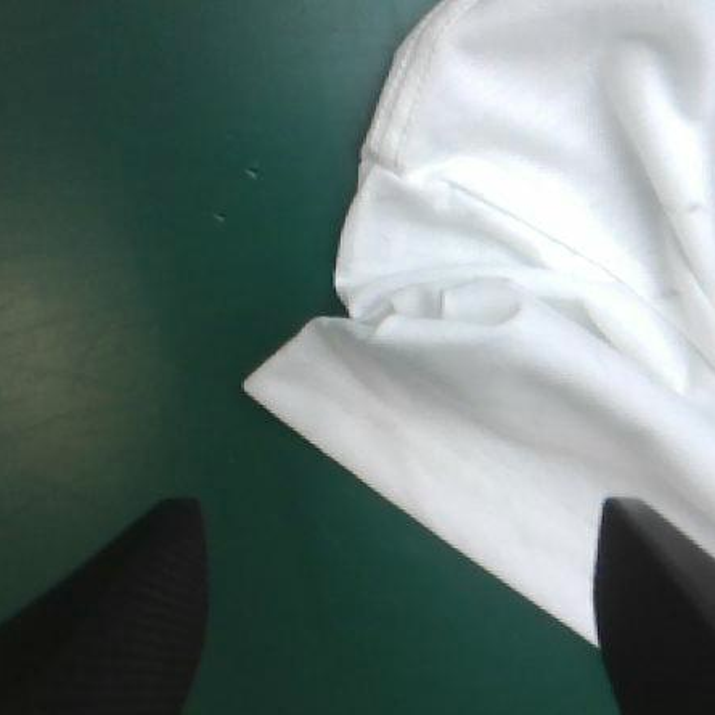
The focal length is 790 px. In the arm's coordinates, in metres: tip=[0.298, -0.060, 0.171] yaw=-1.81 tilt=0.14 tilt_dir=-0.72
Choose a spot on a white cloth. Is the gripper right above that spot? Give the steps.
White cloth: at (629, 272)
Where the gripper would land: (380, 384)
Gap right in the picture ~ 0.066 m
Gap up in the picture ~ 0.028 m
Picture right, in the arm's axes = (cos(yaw), sin(yaw)) = (cos(-1.81), sin(-1.81)) = (-0.237, -0.972)
Picture up, in the arm's axes = (-sin(yaw), cos(yaw)) = (0.972, -0.237)
Move = gap right * picture right + gap up * picture up = 0.066 * (-0.237, -0.972) + 0.028 * (0.972, -0.237) = (0.012, -0.071) m
New position = tip + move = (0.298, -0.060) + (0.012, -0.071) = (0.310, -0.131) m
Length of the move = sqrt(0.012**2 + (-0.071)**2) = 0.072 m
Lined up (within 0.02 m)? 0.072 >= 0.02, so no
